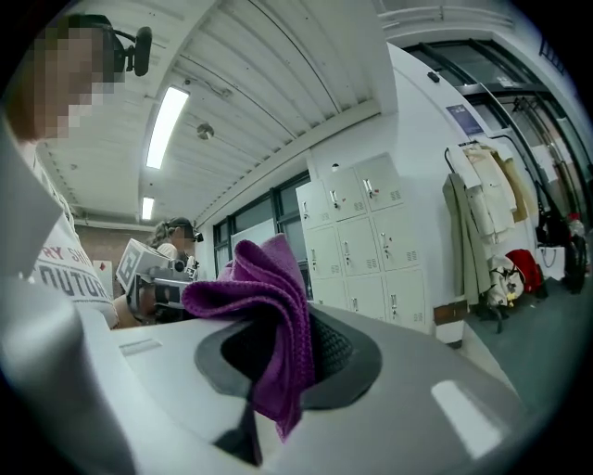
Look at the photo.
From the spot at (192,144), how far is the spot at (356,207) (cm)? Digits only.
235.1

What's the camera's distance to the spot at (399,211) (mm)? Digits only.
891

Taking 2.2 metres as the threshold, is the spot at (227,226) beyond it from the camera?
yes

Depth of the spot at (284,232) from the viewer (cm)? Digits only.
256.7

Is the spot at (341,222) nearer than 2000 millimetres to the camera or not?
yes

